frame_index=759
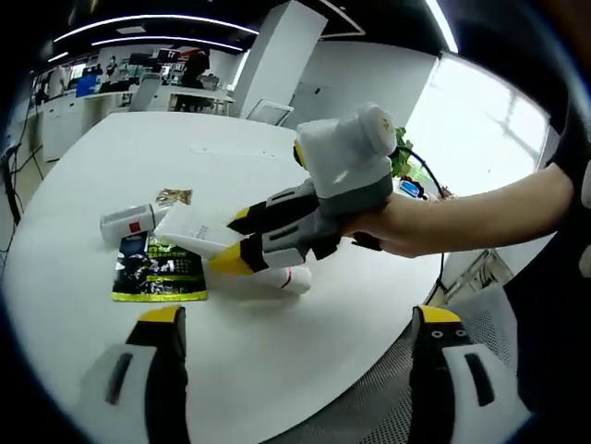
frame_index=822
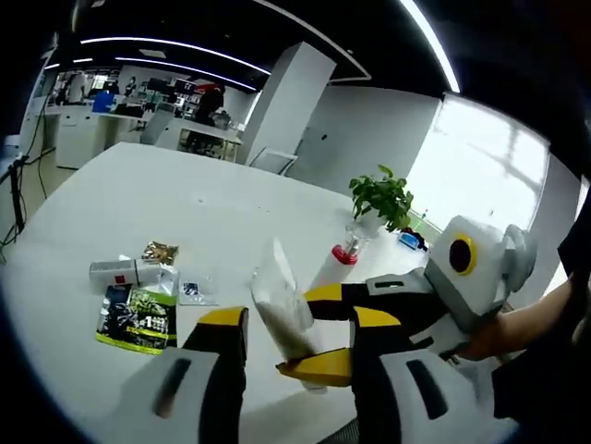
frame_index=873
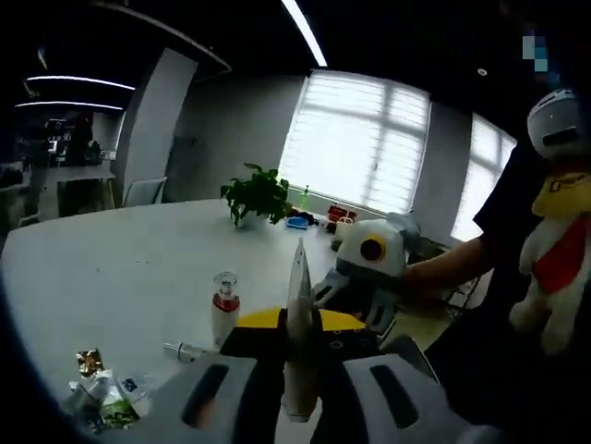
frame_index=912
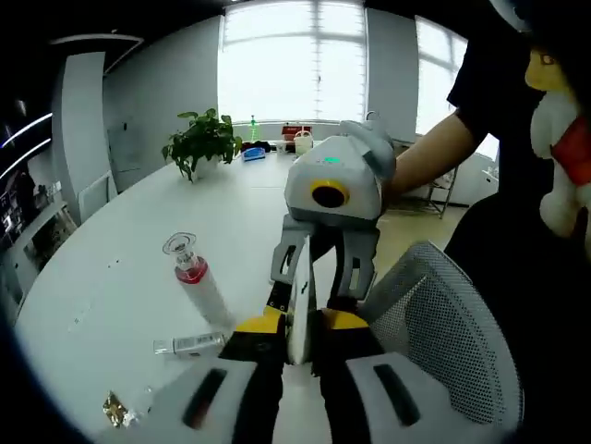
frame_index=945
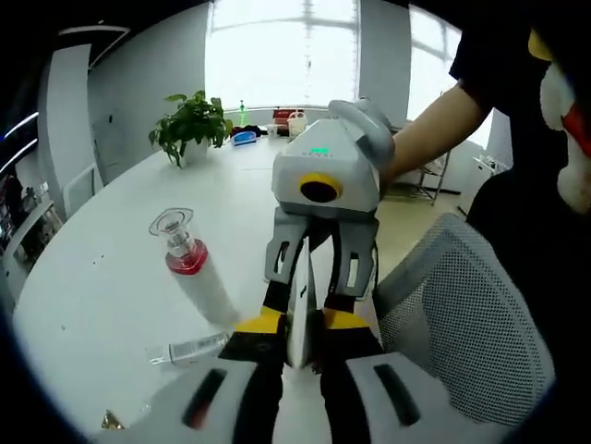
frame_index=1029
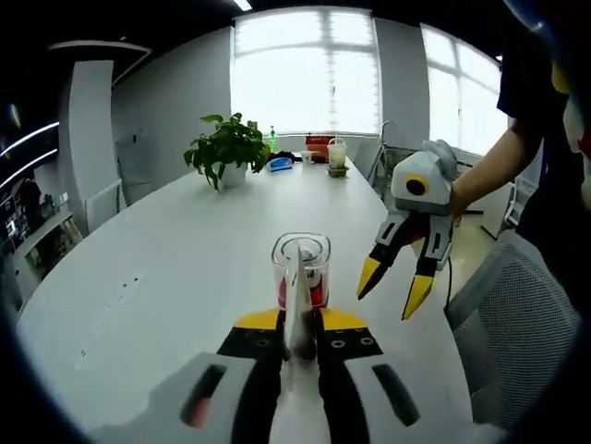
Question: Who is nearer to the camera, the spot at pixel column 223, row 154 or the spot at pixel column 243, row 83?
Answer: spot at pixel column 223, row 154

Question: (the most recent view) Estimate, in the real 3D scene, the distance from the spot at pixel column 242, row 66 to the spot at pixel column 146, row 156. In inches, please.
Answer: 77.2

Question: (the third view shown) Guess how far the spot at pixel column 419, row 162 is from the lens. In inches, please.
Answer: 80.6

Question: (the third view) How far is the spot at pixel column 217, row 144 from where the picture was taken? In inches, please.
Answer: 109.1

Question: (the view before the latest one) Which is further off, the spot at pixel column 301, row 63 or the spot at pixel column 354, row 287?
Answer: spot at pixel column 301, row 63

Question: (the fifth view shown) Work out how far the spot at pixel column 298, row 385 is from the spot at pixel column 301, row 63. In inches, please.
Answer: 97.7

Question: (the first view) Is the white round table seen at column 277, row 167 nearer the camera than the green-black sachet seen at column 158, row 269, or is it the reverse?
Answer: green-black sachet

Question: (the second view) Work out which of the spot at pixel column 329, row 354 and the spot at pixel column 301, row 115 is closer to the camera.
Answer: spot at pixel column 329, row 354

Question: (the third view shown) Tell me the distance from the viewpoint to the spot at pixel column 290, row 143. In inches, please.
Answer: 99.3

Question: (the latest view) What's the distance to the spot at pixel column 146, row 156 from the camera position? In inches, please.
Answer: 87.2

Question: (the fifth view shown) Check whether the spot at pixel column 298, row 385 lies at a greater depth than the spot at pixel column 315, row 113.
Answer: nope

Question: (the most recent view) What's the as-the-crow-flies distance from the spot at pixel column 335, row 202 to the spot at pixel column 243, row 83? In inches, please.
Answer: 86.3

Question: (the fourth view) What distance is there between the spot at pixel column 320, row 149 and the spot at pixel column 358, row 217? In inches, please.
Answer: 2.4

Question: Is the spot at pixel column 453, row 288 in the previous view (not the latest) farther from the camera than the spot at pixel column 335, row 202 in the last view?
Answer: nope

